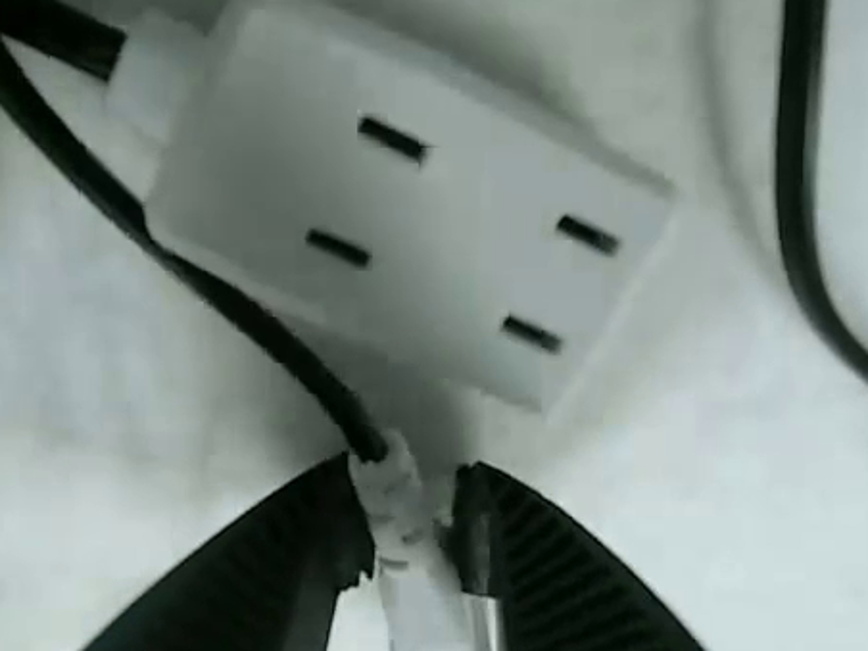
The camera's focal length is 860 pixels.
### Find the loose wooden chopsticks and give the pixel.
loose wooden chopsticks not visible

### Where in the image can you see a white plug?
(429, 623)

